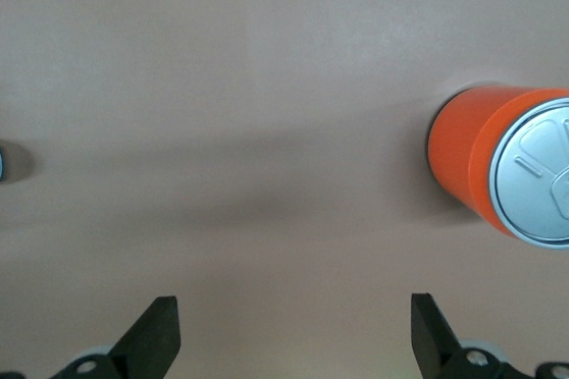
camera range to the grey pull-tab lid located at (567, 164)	41.0cm
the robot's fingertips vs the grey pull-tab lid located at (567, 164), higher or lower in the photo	lower
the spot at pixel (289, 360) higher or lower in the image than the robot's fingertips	lower
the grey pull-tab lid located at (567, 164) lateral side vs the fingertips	right
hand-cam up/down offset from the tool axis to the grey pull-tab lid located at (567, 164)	2.3cm up
